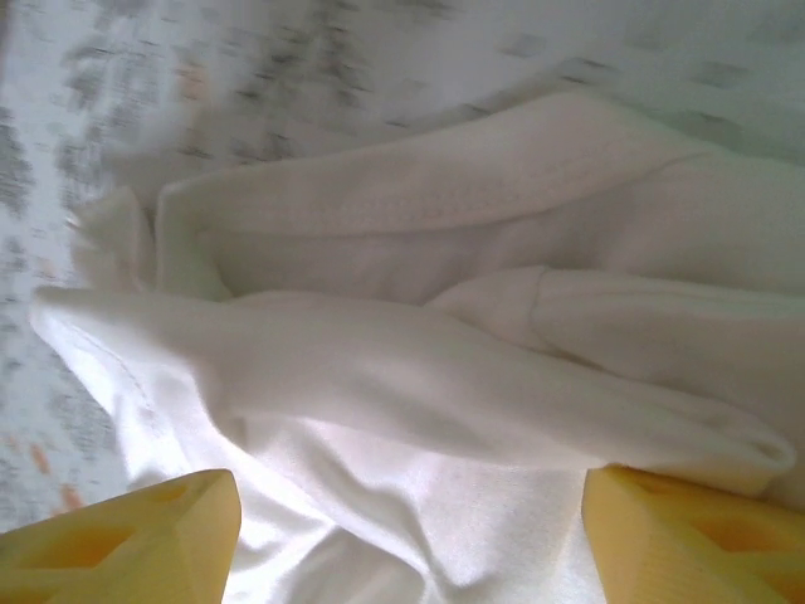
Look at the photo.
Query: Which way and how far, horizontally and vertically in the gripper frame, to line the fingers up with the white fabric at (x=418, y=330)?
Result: Shift 0.001 metres right and 0.026 metres up.
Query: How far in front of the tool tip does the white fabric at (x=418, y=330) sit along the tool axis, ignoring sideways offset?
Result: That'd be 0.015 metres.
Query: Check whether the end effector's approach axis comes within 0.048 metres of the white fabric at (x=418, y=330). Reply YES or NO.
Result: YES
